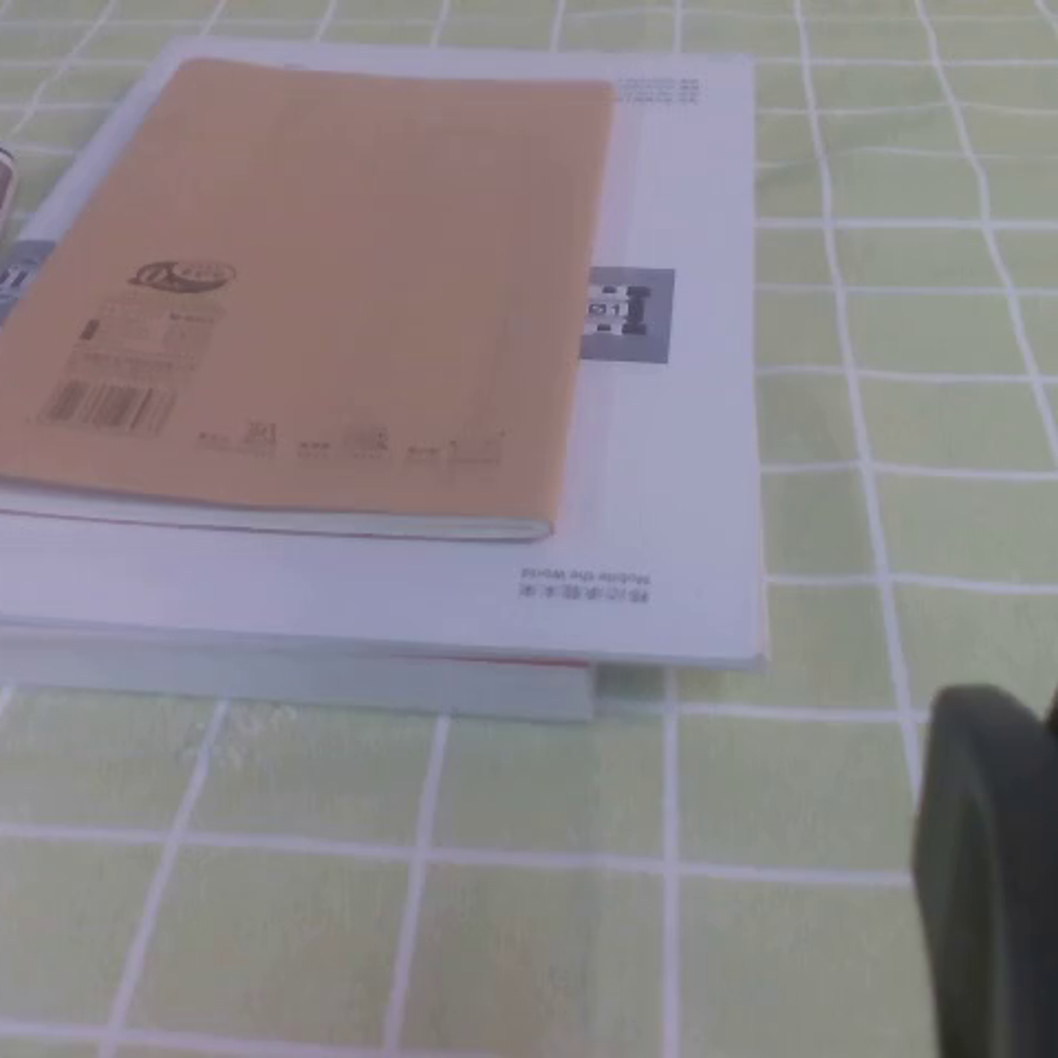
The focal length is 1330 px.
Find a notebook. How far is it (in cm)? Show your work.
Position in the image: (303, 320)
Endpoints: (35, 282), (585, 315)
Apparent span = √((585 − 35)² + (315 − 282)²) = 551 px
Real span ≈ 14.4 cm
Depth = focal length × real span ÷ apparent span = 1330 × 14.4 ÷ 551 = 34.8 cm
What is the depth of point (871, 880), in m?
0.25
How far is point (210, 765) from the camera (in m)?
0.27
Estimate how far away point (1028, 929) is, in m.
0.08
